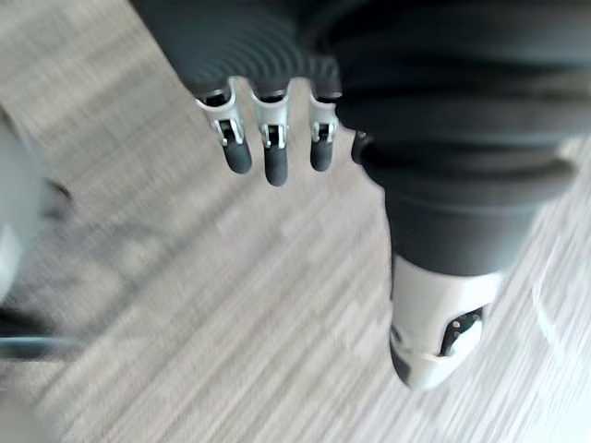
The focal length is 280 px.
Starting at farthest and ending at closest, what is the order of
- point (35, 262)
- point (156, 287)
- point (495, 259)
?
point (156, 287)
point (35, 262)
point (495, 259)

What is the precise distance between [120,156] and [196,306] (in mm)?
332

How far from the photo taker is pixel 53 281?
18.90 inches

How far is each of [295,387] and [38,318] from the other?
0.59 metres

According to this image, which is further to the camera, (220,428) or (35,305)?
(220,428)

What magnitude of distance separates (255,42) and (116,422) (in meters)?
0.73

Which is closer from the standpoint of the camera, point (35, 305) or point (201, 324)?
point (35, 305)

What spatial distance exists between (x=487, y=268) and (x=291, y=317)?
2.383 ft

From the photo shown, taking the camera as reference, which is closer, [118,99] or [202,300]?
[118,99]

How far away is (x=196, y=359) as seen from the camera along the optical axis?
622 millimetres

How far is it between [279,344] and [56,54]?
2.403ft

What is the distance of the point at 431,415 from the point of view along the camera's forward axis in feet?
3.72

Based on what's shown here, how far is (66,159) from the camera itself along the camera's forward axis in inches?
18.73

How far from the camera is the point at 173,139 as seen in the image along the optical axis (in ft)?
1.84

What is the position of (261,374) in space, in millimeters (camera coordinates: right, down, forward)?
(-108, 369, 714)

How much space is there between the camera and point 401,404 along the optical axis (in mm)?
1023

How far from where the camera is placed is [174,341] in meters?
0.59

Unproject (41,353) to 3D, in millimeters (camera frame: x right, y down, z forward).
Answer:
(-450, 214, 478)

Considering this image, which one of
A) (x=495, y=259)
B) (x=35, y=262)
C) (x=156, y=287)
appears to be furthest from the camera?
(x=156, y=287)

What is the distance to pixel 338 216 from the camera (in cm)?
80.2

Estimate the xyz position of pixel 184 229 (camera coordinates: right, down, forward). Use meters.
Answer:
(-0.250, 0.001, 0.585)

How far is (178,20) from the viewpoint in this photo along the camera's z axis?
6.0 centimetres

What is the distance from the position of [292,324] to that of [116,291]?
41.2cm
